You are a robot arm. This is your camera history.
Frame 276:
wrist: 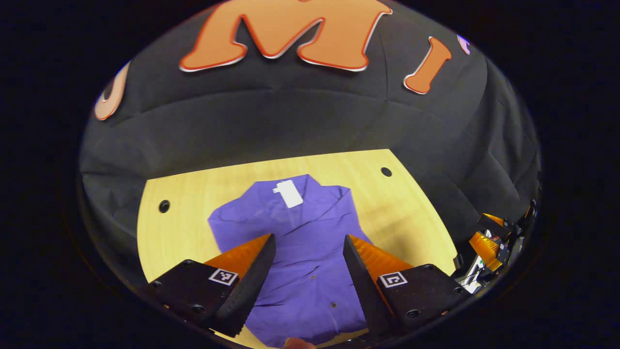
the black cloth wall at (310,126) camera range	0.42m
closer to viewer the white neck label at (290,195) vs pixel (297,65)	pixel (297,65)
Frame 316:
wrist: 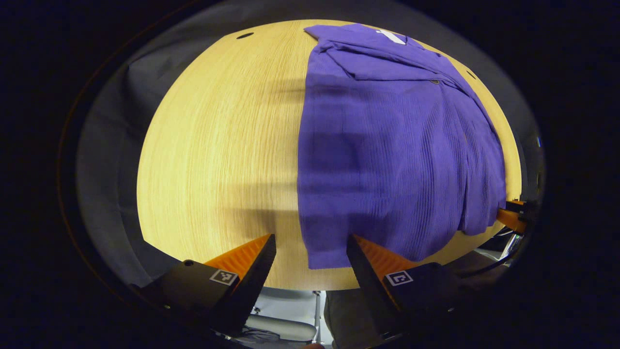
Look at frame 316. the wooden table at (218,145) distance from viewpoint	0.17m
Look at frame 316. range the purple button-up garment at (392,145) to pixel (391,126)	0.03m
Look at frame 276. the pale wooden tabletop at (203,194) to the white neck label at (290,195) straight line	0.31m
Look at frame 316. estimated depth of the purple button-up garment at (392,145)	0.15m
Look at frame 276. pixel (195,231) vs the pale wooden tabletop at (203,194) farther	the pale wooden tabletop at (203,194)
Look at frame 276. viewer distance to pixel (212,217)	0.39m
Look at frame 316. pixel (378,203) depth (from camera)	0.14m
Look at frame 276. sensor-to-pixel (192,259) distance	0.29m
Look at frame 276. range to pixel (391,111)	0.40m
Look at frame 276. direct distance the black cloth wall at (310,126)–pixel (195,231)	0.50m
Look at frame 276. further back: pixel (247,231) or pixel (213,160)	pixel (213,160)
